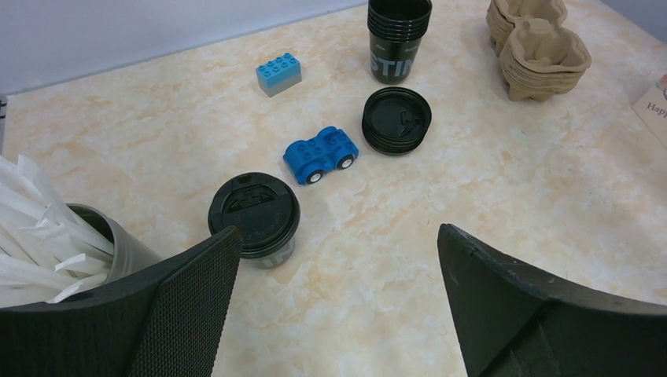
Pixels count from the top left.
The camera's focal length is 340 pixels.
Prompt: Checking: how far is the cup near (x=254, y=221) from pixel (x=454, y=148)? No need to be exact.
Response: 0.32 m

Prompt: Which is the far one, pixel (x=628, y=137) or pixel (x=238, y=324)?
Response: pixel (x=628, y=137)

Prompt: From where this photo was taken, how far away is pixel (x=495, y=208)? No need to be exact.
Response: 0.44 m

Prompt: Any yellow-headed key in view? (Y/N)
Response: N

